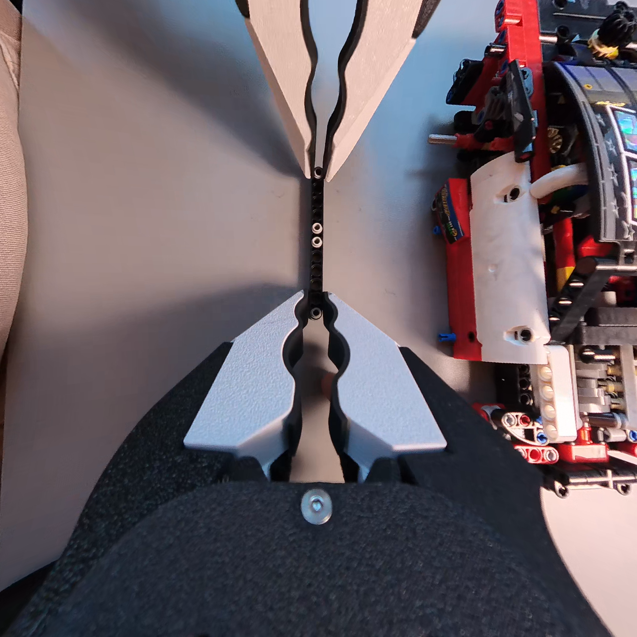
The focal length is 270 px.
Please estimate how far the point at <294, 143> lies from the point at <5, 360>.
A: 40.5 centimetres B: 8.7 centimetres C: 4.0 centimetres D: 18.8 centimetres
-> D
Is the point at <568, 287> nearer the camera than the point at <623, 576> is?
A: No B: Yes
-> B
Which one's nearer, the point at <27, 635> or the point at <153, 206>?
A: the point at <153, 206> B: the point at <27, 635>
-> B
